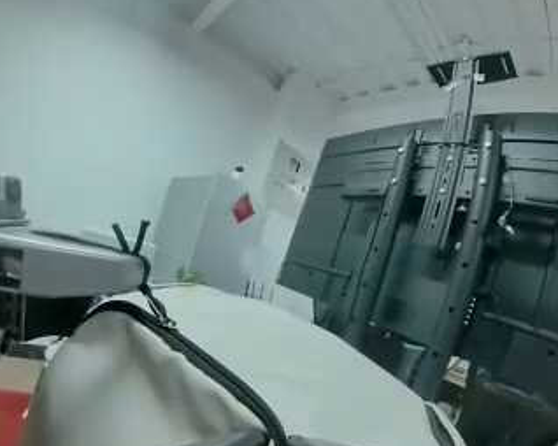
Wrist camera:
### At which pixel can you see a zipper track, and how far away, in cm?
<234, 390>, 11 centimeters

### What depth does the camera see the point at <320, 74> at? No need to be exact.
Its depth is about 257 centimeters.

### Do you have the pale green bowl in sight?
No.

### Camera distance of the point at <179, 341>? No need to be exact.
Roughly 14 centimeters.

